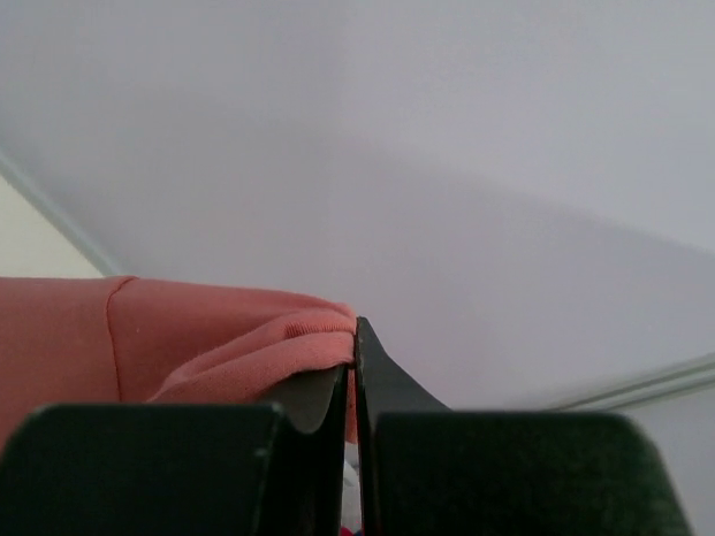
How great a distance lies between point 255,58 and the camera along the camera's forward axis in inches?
18.98

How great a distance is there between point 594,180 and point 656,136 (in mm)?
76

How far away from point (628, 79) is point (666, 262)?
256 mm

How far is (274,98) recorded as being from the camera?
50.5 cm

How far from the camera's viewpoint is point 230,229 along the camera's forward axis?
609 mm

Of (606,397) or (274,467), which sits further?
(606,397)

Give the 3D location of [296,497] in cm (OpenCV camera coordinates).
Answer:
(-0.6, 2.4, 4.8)

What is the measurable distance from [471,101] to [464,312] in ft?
0.98

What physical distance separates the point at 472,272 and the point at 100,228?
0.52 metres

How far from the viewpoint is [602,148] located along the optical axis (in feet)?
1.68

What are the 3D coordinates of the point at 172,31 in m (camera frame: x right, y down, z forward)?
(-0.197, -0.251, 0.473)

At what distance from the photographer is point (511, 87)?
1.582 feet

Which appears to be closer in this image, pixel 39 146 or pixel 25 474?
pixel 25 474

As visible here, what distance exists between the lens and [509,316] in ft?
2.15

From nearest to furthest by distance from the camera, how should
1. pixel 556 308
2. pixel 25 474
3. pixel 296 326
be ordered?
pixel 25 474 → pixel 296 326 → pixel 556 308

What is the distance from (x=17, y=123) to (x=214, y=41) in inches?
11.10

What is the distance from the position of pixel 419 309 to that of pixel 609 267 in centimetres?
26.1

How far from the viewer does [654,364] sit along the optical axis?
0.68 metres

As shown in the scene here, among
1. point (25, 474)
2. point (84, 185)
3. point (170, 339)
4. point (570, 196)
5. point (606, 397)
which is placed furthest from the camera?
point (606, 397)

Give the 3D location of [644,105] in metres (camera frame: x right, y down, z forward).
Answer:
(0.312, -0.177, 0.484)

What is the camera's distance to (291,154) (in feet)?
1.78

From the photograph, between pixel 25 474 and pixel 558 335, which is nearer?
pixel 25 474

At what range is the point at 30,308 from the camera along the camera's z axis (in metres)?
0.18
